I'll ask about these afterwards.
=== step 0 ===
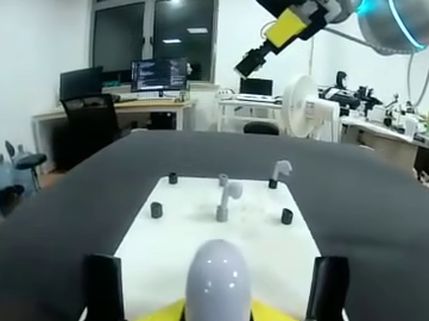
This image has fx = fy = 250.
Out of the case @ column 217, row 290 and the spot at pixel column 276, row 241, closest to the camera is the case @ column 217, row 290.
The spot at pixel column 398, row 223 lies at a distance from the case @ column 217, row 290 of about 0.27 meters.
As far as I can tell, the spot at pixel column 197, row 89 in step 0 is 2.64 meters from the camera.
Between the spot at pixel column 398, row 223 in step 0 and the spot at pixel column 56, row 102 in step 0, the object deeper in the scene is the spot at pixel column 56, row 102 in step 0.
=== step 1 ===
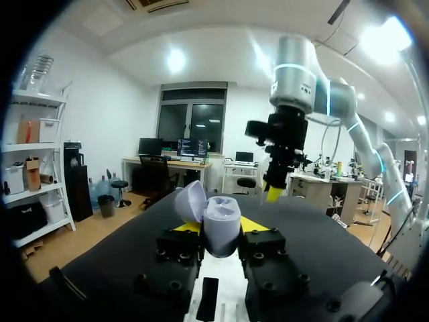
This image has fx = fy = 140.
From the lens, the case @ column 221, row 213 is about 0.09 meters away.
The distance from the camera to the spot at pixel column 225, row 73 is 2.35 meters.
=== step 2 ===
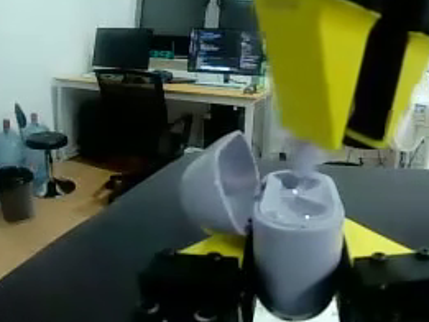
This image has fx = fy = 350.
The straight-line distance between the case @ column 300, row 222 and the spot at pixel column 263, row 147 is 2.67 meters.
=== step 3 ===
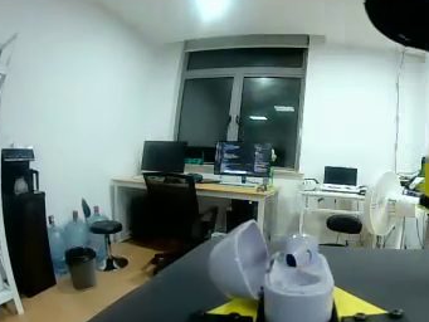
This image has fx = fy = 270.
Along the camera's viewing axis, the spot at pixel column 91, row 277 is 1.75 meters out.
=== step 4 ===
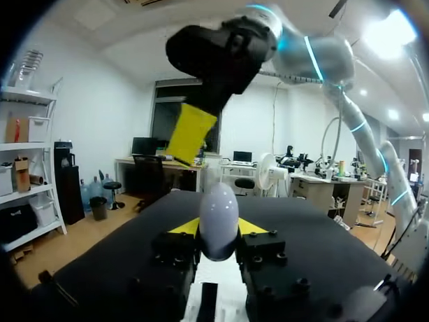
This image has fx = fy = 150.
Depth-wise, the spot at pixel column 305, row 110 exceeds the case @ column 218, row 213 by 2.46 meters.
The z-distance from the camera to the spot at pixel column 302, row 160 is 1.67 meters.
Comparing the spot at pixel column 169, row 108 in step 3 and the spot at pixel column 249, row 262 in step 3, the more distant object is the spot at pixel column 169, row 108 in step 3.
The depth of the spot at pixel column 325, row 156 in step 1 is 2.28 meters.
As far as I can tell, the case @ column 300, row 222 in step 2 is 0.09 meters from the camera.
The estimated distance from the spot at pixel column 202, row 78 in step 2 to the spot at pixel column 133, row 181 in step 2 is 0.97 meters.
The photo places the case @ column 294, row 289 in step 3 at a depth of 0.08 meters.
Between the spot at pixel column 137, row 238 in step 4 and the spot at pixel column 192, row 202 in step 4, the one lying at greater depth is the spot at pixel column 192, row 202 in step 4.
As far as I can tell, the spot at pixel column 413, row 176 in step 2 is 0.60 meters from the camera.
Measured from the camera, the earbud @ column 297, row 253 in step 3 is 0.09 meters away.
